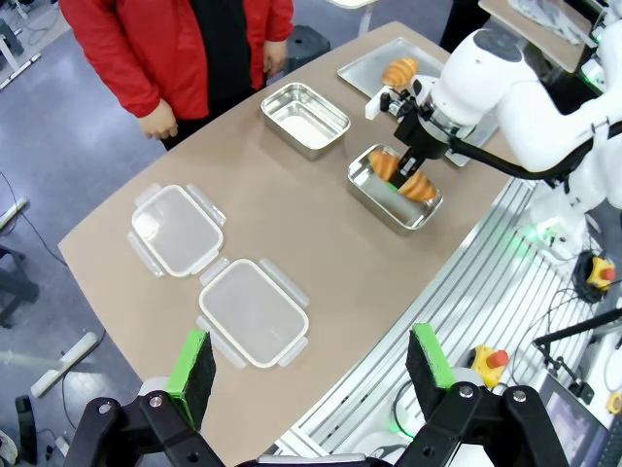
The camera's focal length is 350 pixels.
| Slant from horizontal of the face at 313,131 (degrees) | 2 |
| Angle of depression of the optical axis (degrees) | 66 |
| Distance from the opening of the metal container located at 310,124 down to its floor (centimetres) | 5.3 |
